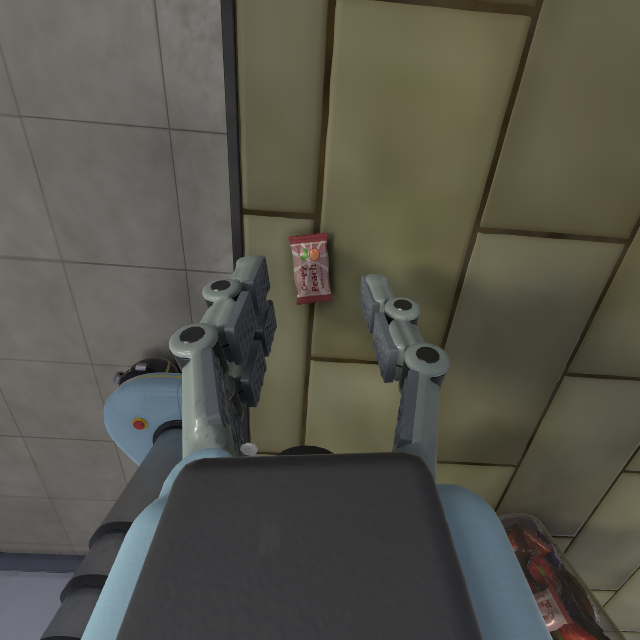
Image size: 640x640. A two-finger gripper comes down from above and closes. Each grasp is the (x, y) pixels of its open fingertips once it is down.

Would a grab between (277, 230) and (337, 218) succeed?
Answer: No

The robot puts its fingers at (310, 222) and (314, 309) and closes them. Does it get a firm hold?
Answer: Yes

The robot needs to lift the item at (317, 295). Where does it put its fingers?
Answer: [[277, 271], [346, 265]]

